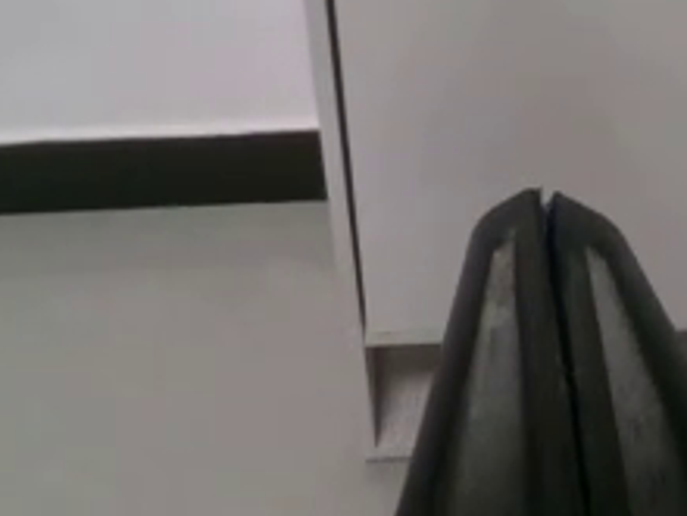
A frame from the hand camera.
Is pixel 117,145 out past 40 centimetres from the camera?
Yes.
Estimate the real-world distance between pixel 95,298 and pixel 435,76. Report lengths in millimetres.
410 millimetres.
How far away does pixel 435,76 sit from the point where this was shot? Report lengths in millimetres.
413 millimetres.
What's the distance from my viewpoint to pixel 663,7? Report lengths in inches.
15.4 inches.
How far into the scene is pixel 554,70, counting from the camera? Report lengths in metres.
0.411 metres.
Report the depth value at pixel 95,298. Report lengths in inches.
29.5 inches.
